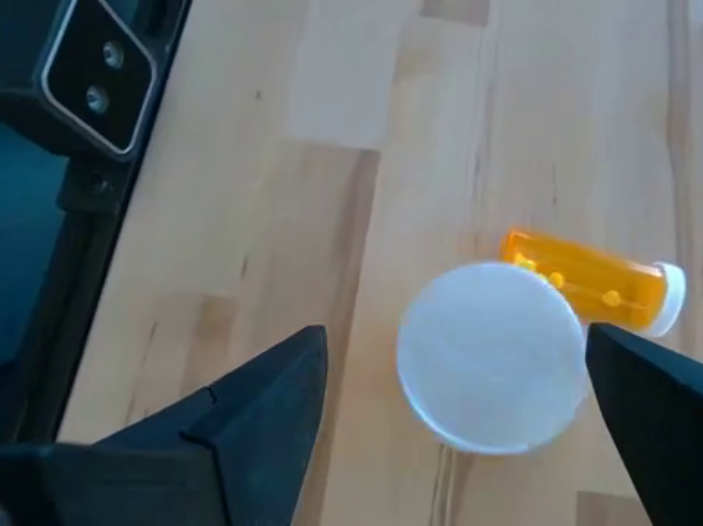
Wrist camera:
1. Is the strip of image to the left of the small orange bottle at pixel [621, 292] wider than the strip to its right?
yes
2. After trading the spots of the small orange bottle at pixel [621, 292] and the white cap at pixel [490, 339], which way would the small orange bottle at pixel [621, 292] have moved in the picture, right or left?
left
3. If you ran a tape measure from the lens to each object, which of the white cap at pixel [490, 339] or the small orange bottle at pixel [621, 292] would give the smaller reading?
the white cap
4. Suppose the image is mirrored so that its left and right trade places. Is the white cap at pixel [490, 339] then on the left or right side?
left
